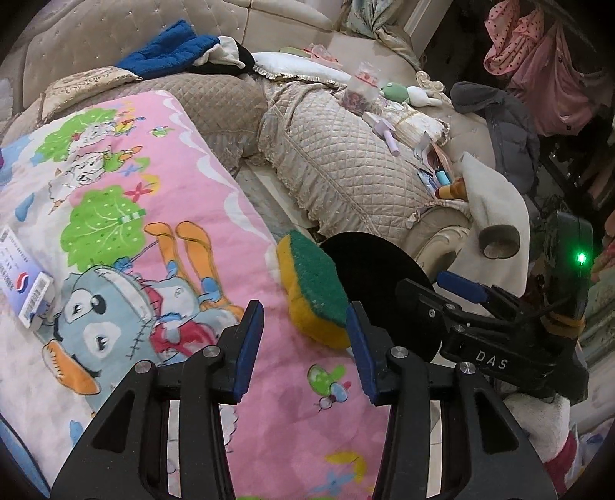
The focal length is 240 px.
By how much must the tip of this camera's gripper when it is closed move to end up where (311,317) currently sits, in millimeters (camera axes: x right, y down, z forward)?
(5, 9, 20)

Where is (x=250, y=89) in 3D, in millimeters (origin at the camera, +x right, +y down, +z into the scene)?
(-246, -746, 891)

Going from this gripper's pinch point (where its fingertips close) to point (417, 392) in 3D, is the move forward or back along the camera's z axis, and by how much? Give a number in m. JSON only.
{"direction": "back", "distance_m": 0.074}

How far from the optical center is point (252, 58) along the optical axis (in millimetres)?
982

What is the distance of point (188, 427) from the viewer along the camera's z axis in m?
0.044

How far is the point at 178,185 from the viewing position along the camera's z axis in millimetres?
206

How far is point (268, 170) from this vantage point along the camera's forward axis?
1.138 meters

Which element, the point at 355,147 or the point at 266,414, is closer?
the point at 266,414

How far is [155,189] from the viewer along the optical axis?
19.3cm

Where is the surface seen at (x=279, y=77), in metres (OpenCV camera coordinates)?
(-0.126, -0.892, 0.975)

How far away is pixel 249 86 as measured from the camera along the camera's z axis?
2.912 feet

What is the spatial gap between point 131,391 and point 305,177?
3.053 feet

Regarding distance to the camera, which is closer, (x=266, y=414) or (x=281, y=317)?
(x=266, y=414)

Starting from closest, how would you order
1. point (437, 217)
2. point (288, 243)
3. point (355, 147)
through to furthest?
point (288, 243)
point (437, 217)
point (355, 147)

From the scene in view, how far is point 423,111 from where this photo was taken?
1.004 meters

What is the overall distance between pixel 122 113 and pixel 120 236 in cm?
27.9

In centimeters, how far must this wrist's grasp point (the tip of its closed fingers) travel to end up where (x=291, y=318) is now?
3.7

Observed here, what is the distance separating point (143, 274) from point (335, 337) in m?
0.148

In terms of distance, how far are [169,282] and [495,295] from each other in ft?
0.900

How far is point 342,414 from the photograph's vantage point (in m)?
0.133

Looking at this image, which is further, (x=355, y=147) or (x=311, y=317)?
(x=355, y=147)

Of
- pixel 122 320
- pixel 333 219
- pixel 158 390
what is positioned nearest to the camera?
pixel 158 390

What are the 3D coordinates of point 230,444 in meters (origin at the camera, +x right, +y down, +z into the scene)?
(-0.044, 0.115, 0.101)

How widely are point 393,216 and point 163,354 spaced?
2.194 ft

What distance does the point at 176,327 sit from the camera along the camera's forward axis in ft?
0.411

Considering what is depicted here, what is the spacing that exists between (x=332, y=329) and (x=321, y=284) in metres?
0.034

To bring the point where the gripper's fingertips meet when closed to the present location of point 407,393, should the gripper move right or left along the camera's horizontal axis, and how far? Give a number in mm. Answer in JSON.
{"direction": "right", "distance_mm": 31}
